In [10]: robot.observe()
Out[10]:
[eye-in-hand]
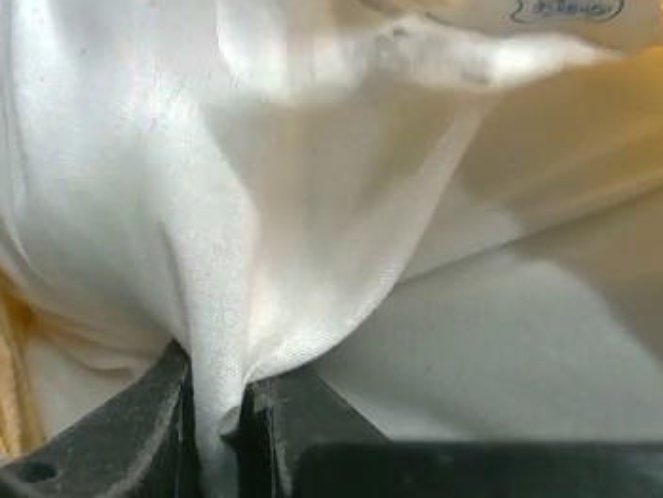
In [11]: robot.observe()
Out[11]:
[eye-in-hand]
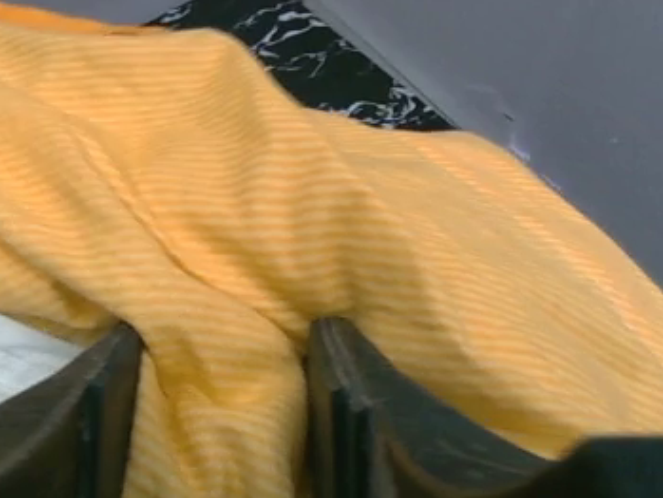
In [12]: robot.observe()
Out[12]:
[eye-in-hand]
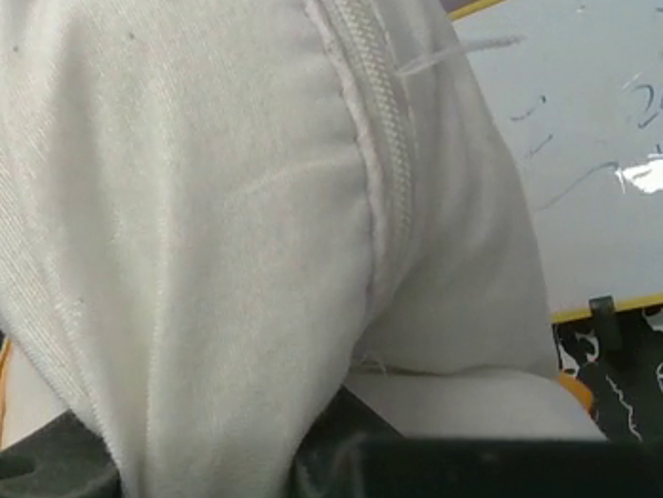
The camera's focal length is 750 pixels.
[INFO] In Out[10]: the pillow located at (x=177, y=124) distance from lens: 13 centimeters
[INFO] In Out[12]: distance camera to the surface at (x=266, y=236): 9 centimeters
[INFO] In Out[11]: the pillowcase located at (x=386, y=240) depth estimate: 14 centimeters
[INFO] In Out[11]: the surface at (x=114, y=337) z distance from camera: 13 centimeters
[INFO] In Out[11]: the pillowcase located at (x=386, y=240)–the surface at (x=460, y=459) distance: 7 centimeters
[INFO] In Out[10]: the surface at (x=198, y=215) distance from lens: 12 centimeters
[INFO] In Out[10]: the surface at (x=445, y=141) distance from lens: 12 centimeters
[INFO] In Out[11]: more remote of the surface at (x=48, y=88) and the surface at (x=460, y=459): the surface at (x=48, y=88)
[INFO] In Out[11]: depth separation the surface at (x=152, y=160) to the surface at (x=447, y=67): 61 centimeters
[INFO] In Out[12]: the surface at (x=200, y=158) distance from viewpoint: 9 centimeters
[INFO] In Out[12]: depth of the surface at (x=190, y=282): 9 centimeters
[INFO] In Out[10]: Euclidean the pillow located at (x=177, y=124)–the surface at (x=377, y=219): 4 centimeters
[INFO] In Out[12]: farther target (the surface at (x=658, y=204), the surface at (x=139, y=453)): the surface at (x=658, y=204)
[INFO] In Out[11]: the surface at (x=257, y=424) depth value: 13 centimeters
